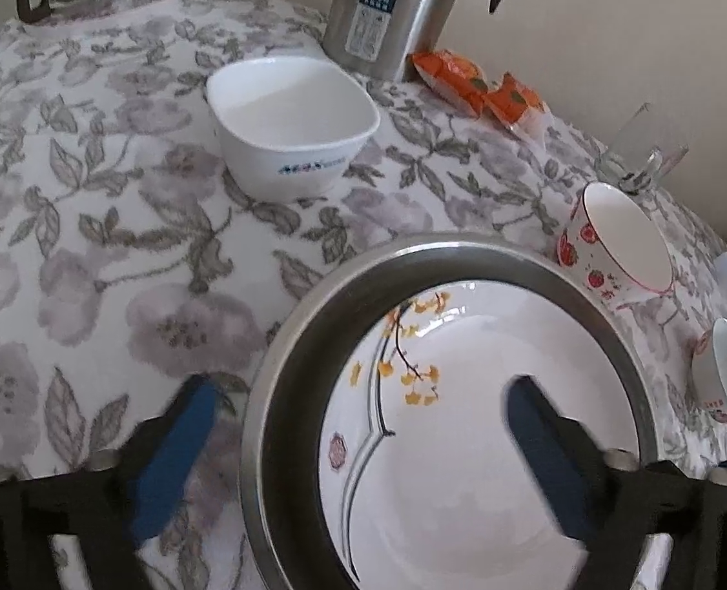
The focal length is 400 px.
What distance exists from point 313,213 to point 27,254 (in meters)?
0.204

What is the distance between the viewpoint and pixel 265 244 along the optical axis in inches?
9.63

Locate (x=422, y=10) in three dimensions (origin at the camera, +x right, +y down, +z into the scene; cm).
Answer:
(6.0, -27.9, 31.5)

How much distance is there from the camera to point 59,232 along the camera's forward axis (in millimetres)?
204

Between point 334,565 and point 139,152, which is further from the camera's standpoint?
point 139,152

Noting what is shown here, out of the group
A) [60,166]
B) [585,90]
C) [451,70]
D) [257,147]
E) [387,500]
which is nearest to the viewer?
[387,500]

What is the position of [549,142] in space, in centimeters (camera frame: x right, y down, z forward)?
(22.9, -18.3, 42.2)

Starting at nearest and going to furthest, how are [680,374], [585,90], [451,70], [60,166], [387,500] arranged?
[387,500], [60,166], [680,374], [451,70], [585,90]

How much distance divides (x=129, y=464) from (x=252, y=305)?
0.525 ft

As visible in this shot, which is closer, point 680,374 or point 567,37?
point 680,374

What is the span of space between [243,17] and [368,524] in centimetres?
53.3

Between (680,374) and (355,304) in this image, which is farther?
(680,374)

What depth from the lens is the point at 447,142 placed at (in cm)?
34.2

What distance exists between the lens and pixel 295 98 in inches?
11.00

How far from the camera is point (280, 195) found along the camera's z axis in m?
0.254

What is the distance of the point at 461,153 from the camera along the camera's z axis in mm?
347

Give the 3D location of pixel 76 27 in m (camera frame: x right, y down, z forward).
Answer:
(-0.357, -0.326, 0.308)

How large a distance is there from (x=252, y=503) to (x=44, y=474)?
0.423 ft

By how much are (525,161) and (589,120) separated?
0.242m

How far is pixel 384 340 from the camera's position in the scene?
17.7 cm

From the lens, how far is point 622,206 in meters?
0.309

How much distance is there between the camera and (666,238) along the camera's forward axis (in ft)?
1.354

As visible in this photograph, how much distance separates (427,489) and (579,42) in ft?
1.853
